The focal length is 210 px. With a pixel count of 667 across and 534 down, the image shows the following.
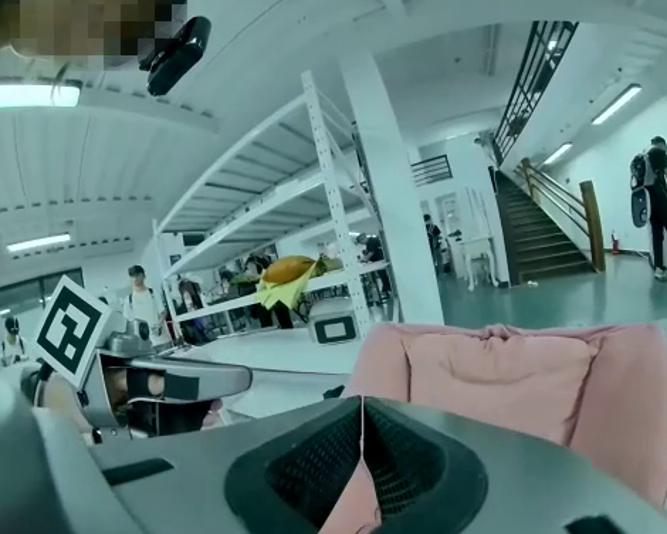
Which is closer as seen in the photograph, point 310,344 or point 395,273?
point 395,273

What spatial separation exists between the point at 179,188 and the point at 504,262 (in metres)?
4.49

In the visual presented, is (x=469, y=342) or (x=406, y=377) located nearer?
(x=469, y=342)

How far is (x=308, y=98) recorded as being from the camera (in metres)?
0.85

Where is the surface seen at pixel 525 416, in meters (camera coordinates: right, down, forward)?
(0.312, 0.242, 0.213)

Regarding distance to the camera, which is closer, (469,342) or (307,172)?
(469,342)

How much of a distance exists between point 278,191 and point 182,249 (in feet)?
15.86

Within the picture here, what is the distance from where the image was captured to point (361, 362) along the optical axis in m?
0.49

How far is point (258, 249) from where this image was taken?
1919 mm

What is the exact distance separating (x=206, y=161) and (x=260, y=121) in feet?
2.75

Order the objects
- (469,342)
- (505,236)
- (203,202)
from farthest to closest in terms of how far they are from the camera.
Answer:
1. (505,236)
2. (203,202)
3. (469,342)

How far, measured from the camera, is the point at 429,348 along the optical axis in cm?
40.8

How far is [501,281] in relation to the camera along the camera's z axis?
2370 millimetres

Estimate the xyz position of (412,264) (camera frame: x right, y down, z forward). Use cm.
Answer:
(43.6, -1.8, 114.0)

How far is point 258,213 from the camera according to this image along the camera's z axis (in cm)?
104.2

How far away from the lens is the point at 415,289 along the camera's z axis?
3.745ft

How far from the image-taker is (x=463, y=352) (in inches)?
13.50

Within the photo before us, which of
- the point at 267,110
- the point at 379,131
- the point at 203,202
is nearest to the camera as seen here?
the point at 379,131

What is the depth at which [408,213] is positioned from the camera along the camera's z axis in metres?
1.13

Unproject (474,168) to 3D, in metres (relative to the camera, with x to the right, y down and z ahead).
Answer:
(1.970, -1.492, 2.585)

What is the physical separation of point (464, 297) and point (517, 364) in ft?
8.65

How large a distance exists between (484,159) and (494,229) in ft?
3.15

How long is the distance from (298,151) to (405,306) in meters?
1.17
